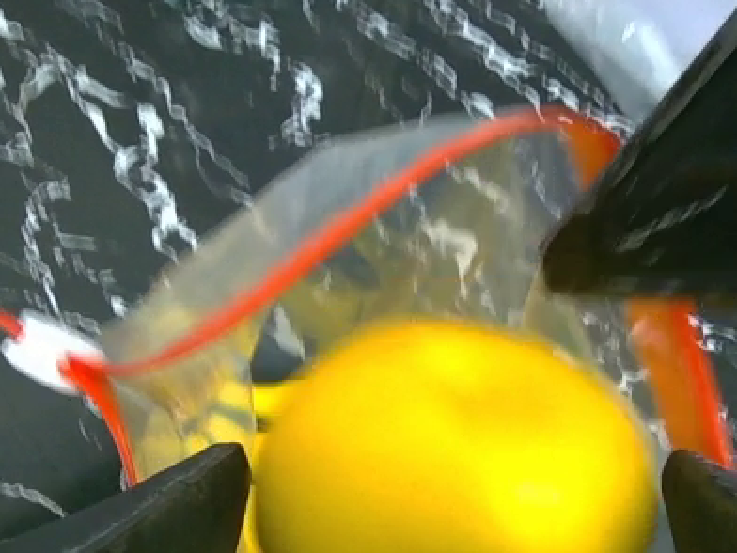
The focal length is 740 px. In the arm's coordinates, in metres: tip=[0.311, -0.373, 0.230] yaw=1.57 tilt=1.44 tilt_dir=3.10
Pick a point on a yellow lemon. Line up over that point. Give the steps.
Yellow lemon: at (455, 505)
Spot straight below the gripper: (455, 474)
Offset right in the picture ≈ -0.007 m
Offset up in the picture ≈ -0.017 m
Picture right, in the arm's axes = (cos(yaw), sin(yaw)) = (cos(1.57), sin(1.57)) = (0.001, 1.000)
Picture up, in the arm's axes = (-sin(yaw), cos(yaw)) = (-1.000, 0.001)
Move = offset right × picture right + offset up × picture up = -0.007 × (0.001, 1.000) + (-0.017) × (-1.000, 0.001) = (0.017, -0.007) m
Target = tip + move = (0.311, -0.373) + (0.017, -0.007) = (0.328, -0.380) m
Length of the move = √(0.017² + (-0.007)²) = 0.018 m
Lined up before the move (within 0.02 m)? 0.018 < 0.02, so yes
